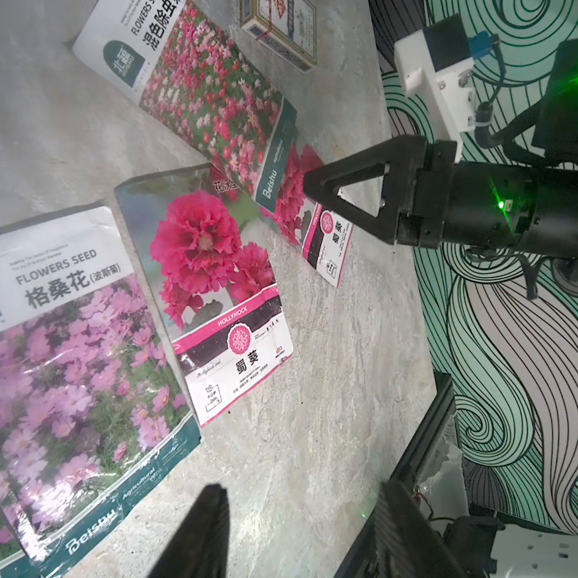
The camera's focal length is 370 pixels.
(1) Work out how far left or right the small box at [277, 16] is from the claw. Measure in mm. A rough figure will do. Just the number. Positive means left.
Solution: +22
(2) What is the forward (approach-axis) distance from the jaw tips to the small box in mm? A rough figure will do. Just the number.
Solution: 344
(3) In the image seen by the wrist camera, must the arm shift upward or downward to aim at the small box?
Solution: up
